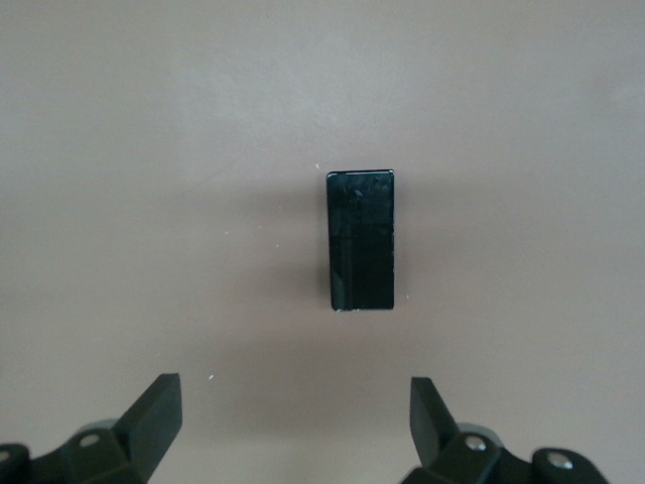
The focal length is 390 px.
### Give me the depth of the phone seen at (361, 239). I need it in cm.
42.7 centimetres

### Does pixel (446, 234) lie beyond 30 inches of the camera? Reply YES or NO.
NO

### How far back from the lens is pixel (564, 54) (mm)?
393 millimetres

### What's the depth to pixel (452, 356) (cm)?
47.2 centimetres

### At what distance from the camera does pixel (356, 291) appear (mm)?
442 millimetres

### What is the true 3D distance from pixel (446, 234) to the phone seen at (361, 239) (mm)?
98 millimetres

